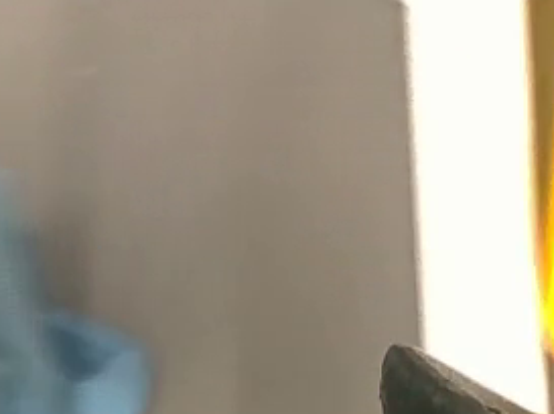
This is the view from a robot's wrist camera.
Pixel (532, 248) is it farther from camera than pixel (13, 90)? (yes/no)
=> No
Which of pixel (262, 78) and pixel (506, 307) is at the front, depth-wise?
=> The closer one is pixel (506, 307).
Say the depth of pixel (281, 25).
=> The depth is 11.8 in.
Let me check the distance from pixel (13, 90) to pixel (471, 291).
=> That's roughly 7.9 in.
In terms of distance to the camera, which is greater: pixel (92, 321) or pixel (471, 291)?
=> Pixel (92, 321), by depth.
